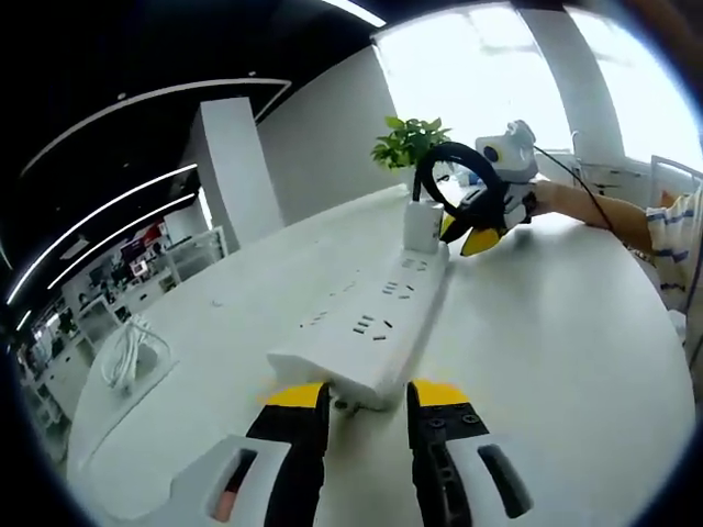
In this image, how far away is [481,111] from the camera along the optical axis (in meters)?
1.549

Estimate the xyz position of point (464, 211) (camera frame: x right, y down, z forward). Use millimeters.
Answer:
(116, -73, 238)

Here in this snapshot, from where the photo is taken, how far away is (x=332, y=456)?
9.3 cm

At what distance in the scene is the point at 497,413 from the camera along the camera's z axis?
0.091 m

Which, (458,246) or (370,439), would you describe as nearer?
(370,439)

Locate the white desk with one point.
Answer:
[572, 363]

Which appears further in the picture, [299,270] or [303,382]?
[299,270]

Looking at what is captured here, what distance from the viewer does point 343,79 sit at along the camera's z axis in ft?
6.714

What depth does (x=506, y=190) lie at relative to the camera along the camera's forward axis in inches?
9.57

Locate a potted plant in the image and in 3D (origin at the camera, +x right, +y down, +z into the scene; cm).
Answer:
(410, 139), at (19.4, -54.4, 80.4)

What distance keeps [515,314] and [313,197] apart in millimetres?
3400

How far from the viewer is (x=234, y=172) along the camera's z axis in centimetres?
234.4

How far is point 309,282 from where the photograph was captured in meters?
0.314

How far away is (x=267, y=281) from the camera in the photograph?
0.374 m

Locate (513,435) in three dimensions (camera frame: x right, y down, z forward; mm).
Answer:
(75, 79, 76)

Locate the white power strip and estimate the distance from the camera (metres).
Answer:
(368, 328), 0.139 metres

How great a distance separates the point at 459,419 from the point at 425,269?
14.7 cm

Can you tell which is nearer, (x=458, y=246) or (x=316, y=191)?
(x=458, y=246)

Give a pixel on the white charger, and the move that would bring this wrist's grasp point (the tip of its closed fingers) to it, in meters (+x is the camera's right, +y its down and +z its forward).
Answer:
(423, 224), offset (0.063, -0.100, 0.094)

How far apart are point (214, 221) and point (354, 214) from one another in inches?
108.83

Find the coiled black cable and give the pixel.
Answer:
(461, 176)

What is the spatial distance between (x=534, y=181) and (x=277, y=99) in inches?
147.38
